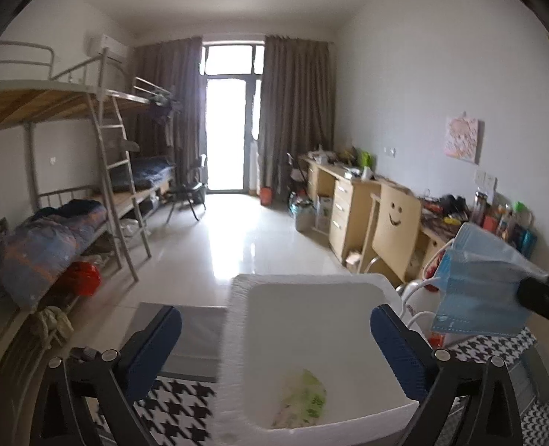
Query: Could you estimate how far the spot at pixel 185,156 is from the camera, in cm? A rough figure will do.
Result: 321 cm.
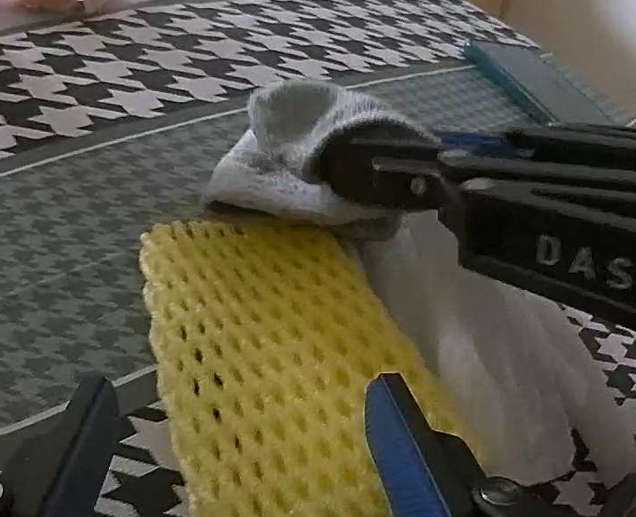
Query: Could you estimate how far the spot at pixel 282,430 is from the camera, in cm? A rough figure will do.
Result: 13 cm.
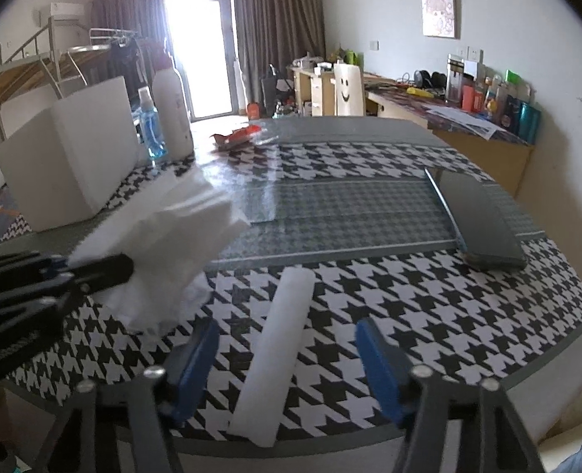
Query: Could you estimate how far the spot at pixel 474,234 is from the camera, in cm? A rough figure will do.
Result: 18 cm.
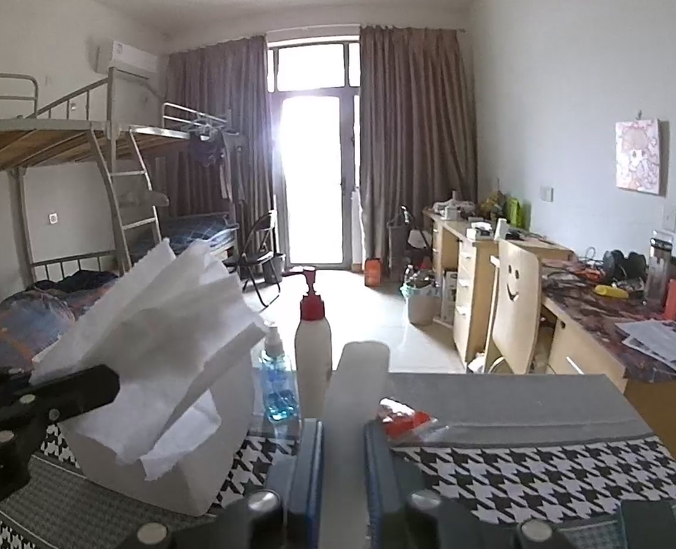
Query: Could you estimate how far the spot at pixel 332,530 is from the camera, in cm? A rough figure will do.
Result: 9 cm.
